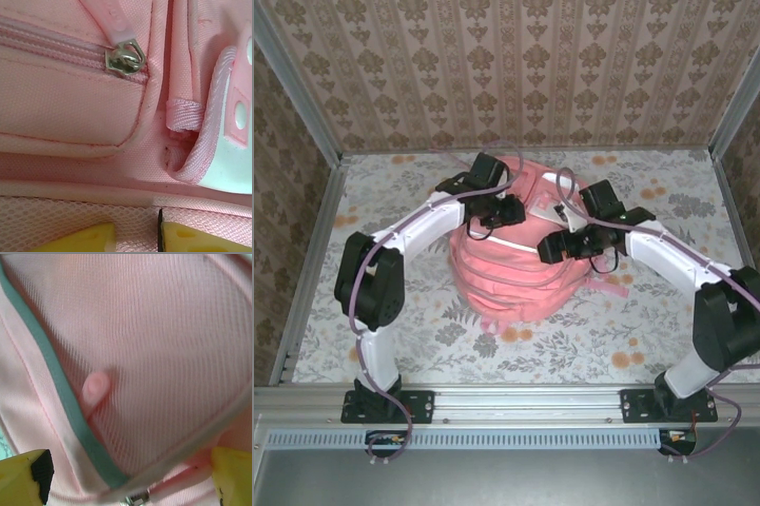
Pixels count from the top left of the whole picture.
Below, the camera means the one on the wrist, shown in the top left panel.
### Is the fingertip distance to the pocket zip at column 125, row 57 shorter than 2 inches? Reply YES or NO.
NO

